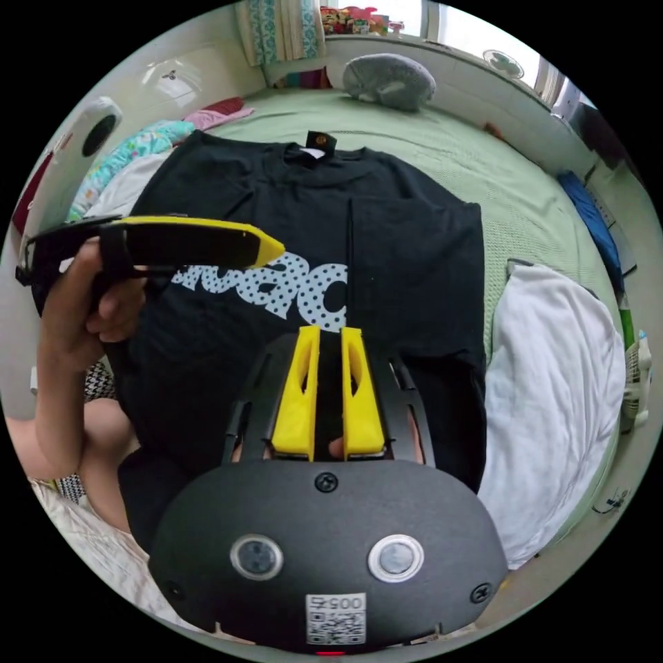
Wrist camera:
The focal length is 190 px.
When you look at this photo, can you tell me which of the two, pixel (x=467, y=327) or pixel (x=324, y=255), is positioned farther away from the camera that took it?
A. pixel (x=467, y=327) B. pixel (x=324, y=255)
B
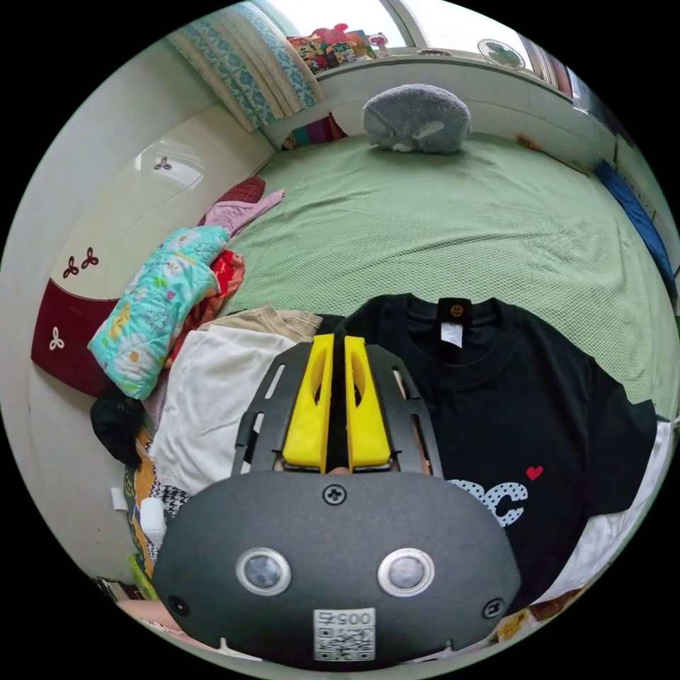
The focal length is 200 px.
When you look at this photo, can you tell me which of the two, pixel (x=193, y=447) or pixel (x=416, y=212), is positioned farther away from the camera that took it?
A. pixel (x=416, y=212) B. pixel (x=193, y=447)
A
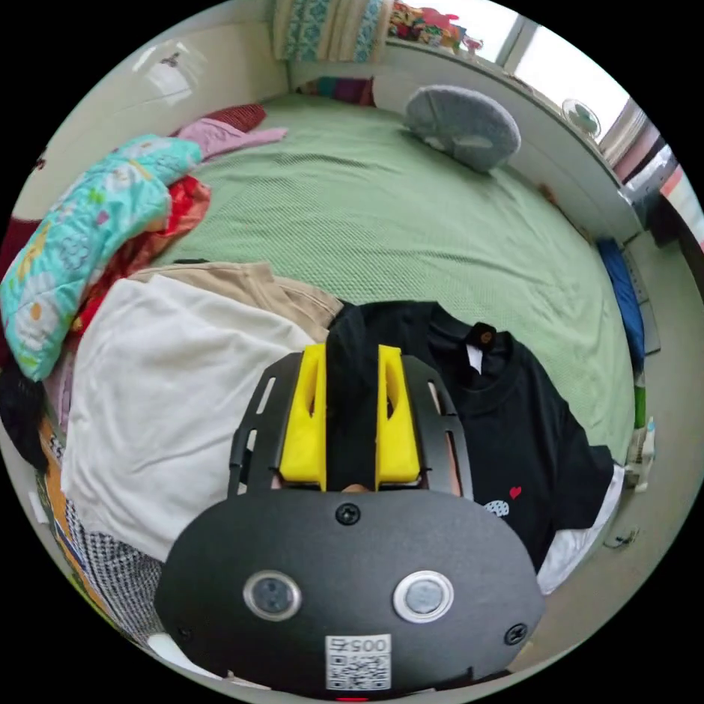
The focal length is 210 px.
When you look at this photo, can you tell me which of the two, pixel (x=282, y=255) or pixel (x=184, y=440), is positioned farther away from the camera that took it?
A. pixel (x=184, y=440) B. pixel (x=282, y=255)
B
